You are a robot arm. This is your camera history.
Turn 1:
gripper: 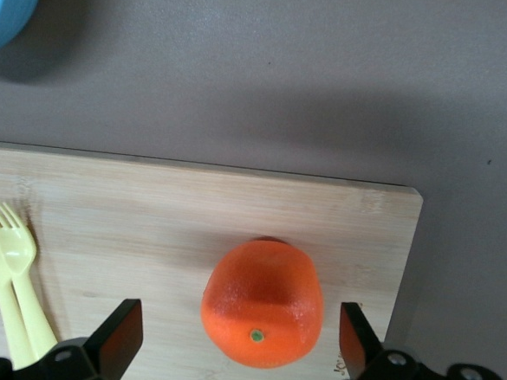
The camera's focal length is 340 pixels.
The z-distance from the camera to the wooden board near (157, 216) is 8.9 inches.
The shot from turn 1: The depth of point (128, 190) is 8.7 inches.
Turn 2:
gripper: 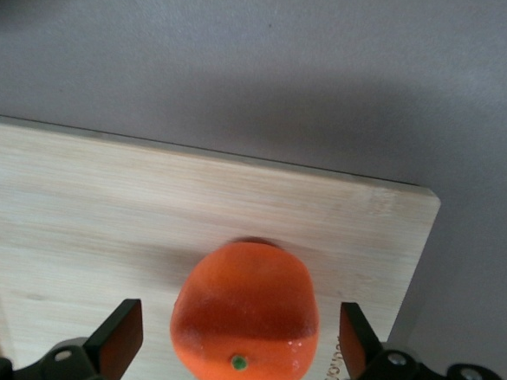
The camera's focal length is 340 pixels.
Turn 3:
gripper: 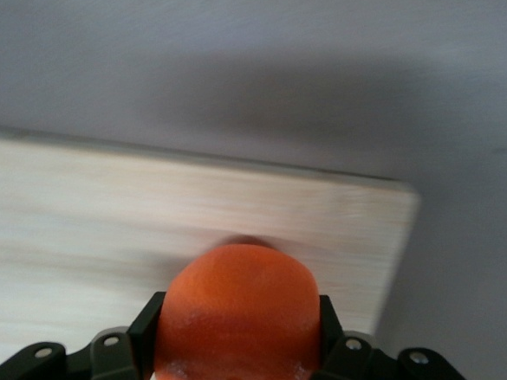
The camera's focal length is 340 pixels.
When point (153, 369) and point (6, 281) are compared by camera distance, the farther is point (6, 281).
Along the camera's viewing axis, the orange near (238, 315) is 4.9 inches out.
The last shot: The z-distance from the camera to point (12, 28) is 5.7 inches.
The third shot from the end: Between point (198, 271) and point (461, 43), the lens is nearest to point (461, 43).
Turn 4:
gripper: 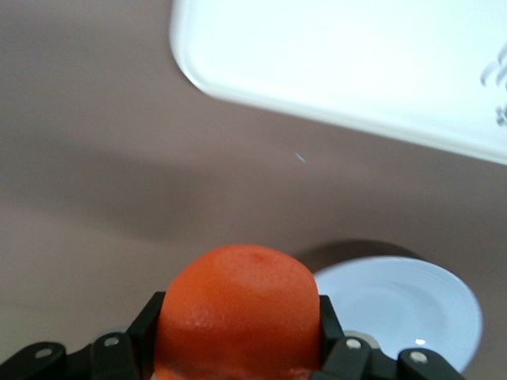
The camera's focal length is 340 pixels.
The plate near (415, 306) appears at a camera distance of 12.5 inches.
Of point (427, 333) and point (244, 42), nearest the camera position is point (244, 42).
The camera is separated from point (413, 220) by 12.0 inches.
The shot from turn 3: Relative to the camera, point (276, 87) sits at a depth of 5.9 inches.
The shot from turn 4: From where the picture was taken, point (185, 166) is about 11.0 inches away.
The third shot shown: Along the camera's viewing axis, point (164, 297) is 5.8 inches out.
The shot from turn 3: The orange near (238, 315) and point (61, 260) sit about 4.1 inches from each other.
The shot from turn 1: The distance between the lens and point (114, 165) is 8.6 inches.
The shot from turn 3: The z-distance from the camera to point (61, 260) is 6.8 inches.
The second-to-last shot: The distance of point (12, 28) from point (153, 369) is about 6.0 inches.
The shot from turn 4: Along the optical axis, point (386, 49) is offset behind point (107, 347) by 5.3 inches.
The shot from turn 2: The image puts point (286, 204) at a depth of 7.1 inches.
